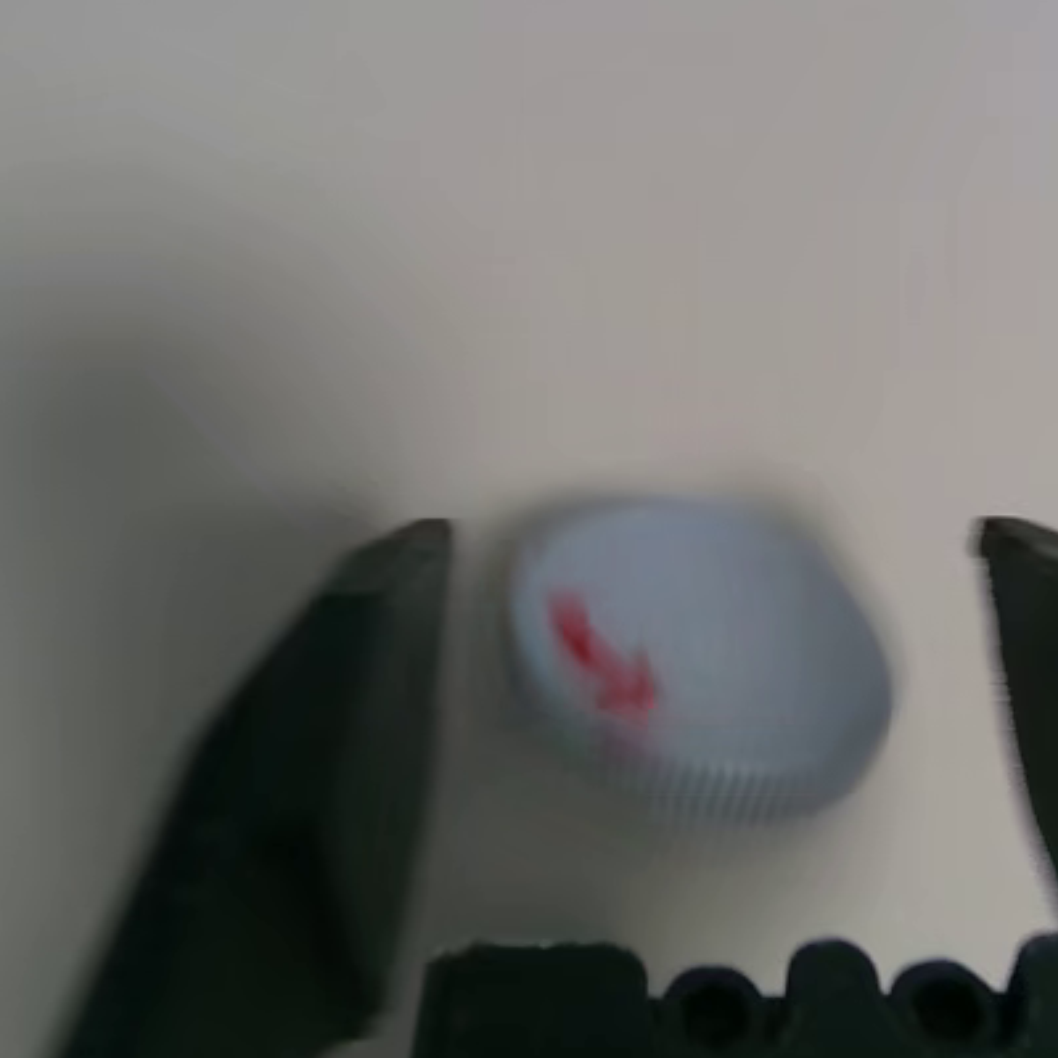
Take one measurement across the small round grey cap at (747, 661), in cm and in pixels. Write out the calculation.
Physical span ≈ 5.6 cm
Endpoints: (514, 661), (884, 661)
Span in the image = 884 - 514 = 370 px
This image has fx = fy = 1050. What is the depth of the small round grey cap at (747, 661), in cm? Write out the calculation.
Depth = focal length × physical span / span in the image = 1050 × 5.6 / 370 = 15.9 cm
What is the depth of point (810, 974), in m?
0.062
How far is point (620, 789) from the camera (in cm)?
15.6
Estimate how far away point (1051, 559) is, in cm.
10.7
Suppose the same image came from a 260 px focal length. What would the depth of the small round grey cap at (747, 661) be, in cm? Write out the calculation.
Depth = focal length × physical span / span in the image = 260 × 5.6 / 370 = 3.9 cm
